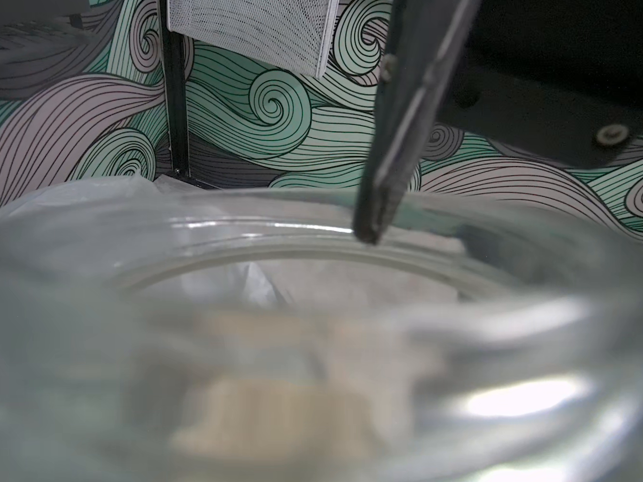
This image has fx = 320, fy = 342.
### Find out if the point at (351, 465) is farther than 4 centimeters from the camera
Yes

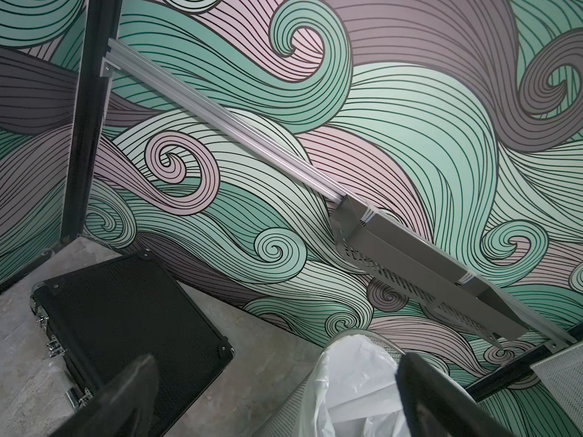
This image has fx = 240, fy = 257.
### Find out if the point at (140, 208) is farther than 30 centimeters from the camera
Yes

